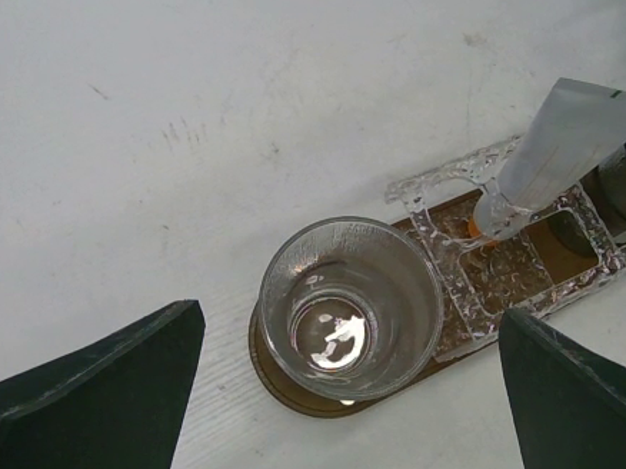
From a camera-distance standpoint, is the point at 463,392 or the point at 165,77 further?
the point at 165,77

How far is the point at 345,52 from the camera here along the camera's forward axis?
449 millimetres

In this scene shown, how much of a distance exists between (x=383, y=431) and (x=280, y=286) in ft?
0.495

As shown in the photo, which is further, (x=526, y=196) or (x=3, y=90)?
(x=3, y=90)

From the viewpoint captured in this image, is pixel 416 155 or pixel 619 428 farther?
pixel 416 155

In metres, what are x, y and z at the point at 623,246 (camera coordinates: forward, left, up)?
(0.377, -0.220, -0.008)

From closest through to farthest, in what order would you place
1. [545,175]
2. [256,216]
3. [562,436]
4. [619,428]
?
1. [619,428]
2. [562,436]
3. [545,175]
4. [256,216]

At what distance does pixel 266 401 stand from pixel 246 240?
0.109 meters

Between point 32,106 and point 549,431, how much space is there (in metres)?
0.416

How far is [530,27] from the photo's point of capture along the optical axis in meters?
0.471

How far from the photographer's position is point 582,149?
25.2cm

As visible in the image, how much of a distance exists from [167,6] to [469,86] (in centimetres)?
24.4

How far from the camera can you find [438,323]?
0.247 m

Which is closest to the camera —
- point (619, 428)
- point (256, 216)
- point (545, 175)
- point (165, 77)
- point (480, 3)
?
point (619, 428)

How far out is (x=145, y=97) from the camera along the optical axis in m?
0.424

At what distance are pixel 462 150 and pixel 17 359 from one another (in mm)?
337

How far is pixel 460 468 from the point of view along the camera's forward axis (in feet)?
1.167

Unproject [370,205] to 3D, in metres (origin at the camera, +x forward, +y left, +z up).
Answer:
(0.410, -0.043, 0.021)

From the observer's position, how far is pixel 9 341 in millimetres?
365

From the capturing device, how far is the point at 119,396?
106 millimetres

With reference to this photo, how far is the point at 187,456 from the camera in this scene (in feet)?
1.146

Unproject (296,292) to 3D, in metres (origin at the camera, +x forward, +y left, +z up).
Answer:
(0.299, 0.008, -0.031)

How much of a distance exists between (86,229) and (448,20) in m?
0.326
